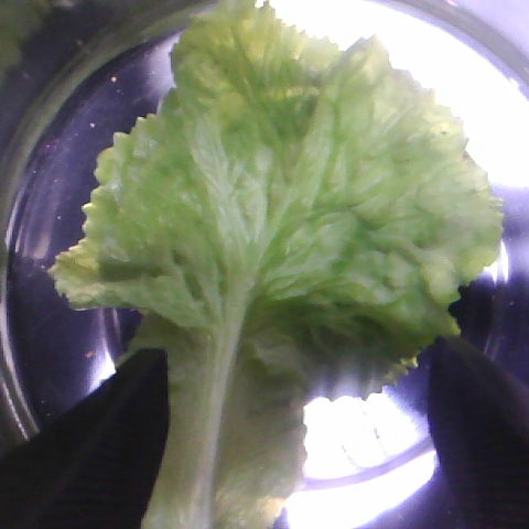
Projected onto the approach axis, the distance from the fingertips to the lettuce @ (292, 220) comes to 31 mm.
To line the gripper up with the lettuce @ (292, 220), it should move 1 mm to the left and 26 mm up.
